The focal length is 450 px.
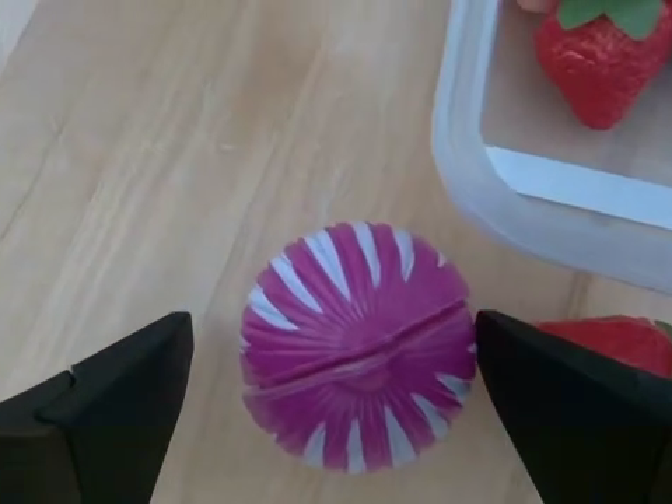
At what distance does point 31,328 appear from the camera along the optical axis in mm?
124

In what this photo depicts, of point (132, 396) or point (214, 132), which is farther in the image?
point (214, 132)

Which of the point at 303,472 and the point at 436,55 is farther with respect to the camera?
the point at 436,55

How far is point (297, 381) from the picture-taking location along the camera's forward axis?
91 mm

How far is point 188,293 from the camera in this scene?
5.05 inches

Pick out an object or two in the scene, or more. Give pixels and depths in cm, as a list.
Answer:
- wooden table [97,182]: 13.3 cm
- strawberry [629,343]: 10.9 cm
- ribbed pink-purple ball [356,347]: 9.2 cm

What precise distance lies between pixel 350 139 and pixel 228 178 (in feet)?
0.127

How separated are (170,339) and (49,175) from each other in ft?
0.270

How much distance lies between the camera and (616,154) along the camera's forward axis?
140 millimetres

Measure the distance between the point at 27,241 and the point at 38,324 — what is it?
0.083ft

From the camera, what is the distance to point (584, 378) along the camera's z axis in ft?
0.249

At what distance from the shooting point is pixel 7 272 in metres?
0.127

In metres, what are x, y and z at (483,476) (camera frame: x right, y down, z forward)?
(0.039, 0.060, 0.123)

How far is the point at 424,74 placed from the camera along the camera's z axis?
143 mm

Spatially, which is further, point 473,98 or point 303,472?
point 473,98

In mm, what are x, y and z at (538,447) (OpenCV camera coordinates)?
(38, 37, 87)

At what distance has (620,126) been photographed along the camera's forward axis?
0.465ft

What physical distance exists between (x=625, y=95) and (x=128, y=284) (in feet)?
0.477
